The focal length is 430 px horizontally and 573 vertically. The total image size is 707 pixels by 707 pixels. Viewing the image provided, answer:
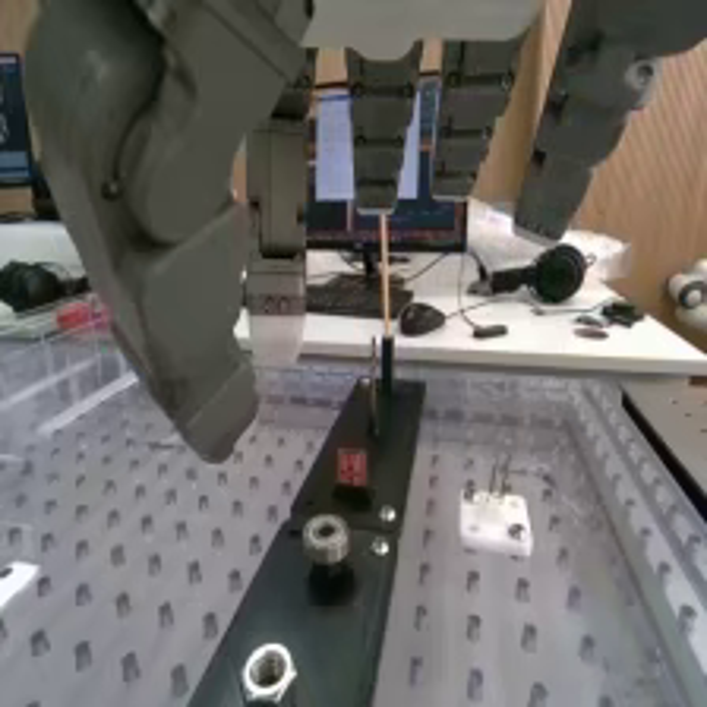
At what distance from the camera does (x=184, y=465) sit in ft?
1.045

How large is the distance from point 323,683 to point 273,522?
103 millimetres

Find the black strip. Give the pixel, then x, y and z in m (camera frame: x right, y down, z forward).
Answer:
[345,629], at (-0.006, 0.092, 0.190)

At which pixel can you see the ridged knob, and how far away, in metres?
(329, 538), 0.214 metres

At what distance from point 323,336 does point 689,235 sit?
238.8cm

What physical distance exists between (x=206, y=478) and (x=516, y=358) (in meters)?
0.558

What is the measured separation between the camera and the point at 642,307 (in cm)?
238.4

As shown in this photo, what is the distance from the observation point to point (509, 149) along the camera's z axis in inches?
99.97

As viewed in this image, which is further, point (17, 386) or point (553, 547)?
point (17, 386)

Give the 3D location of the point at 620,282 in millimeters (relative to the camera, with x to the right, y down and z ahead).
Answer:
(1452, -290, 2379)

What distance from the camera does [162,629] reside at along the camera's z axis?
20.0cm

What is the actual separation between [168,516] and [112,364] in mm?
248

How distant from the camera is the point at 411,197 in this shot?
1054 millimetres

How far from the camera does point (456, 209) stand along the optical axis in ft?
3.339

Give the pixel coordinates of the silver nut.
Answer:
[266, 689]

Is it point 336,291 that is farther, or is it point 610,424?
point 336,291

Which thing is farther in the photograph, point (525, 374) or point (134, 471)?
point (525, 374)

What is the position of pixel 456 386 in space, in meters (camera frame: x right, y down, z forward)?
(0.097, 0.026, 0.430)

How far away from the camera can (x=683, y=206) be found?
7.414ft

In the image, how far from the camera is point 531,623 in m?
0.199
